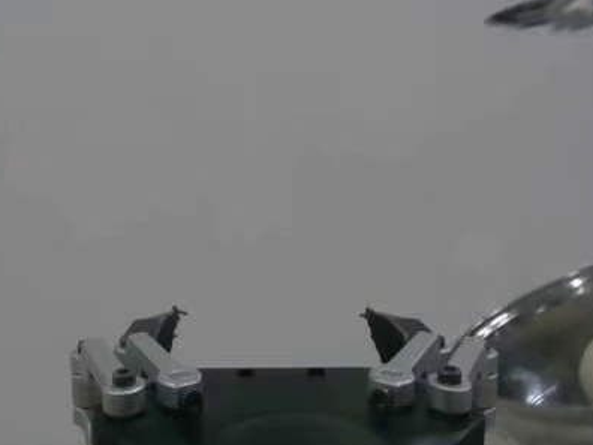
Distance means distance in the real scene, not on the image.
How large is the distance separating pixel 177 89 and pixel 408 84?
28.1 cm

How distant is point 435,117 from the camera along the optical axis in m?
0.619

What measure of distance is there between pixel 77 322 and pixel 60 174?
6.86 inches

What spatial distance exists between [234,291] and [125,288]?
12.8 centimetres

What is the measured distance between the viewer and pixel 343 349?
23.44 inches

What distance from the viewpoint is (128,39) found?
1.843 feet

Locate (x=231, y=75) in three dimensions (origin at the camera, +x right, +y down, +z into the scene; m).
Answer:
(-0.079, -0.176, 0.581)

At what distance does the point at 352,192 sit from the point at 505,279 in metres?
0.212

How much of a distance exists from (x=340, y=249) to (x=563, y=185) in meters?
0.288

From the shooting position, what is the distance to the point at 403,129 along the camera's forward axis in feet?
2.011

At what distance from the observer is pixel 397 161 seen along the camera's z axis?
0.611m

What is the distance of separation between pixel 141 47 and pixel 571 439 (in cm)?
54.4

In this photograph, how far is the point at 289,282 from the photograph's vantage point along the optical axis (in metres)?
0.590

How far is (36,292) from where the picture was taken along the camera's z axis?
0.548 metres

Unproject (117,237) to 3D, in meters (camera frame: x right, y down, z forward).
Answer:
(-0.211, 0.018, 0.562)

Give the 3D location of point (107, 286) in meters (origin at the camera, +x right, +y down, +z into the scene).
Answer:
(-0.222, 0.076, 0.560)

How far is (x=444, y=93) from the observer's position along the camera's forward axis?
62.1 cm

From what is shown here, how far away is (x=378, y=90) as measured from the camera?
0.610 m
